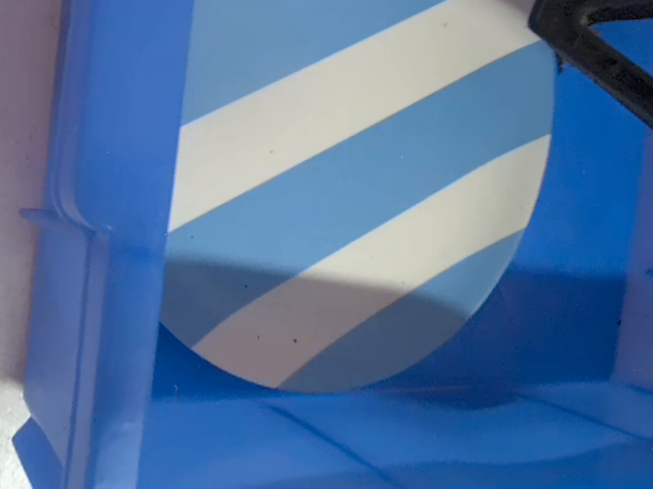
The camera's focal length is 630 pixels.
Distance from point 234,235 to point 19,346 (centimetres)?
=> About 8.0 centimetres apart.
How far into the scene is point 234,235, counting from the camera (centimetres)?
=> 21.8 centimetres from the camera.
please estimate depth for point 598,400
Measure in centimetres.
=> 36.2 centimetres, roughly.
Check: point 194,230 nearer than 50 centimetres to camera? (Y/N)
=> Y
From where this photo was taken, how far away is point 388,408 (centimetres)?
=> Looks like 26.8 centimetres.
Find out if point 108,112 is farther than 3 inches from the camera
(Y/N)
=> Y
